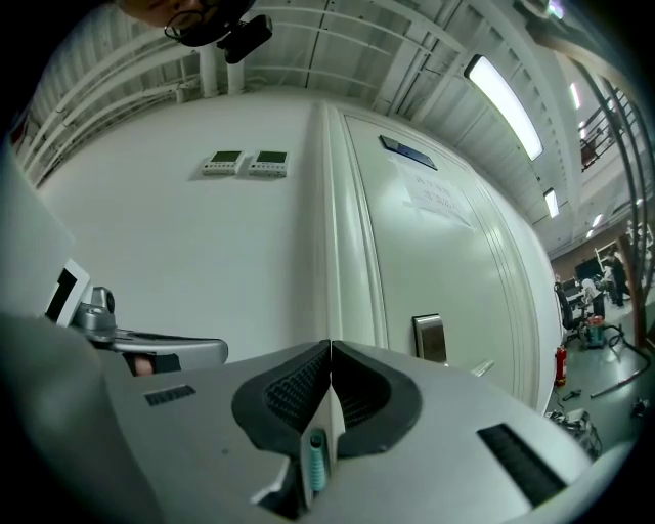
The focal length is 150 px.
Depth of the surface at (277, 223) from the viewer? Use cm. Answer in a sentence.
The surface at (277, 223) appears at a camera distance of 26.4 centimetres.
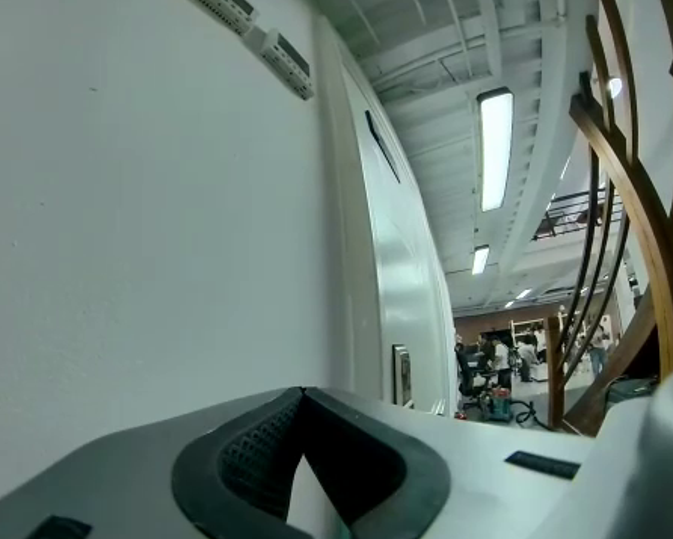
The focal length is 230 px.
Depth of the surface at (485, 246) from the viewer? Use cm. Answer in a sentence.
The surface at (485, 246) appears at a camera distance of 313.9 centimetres.
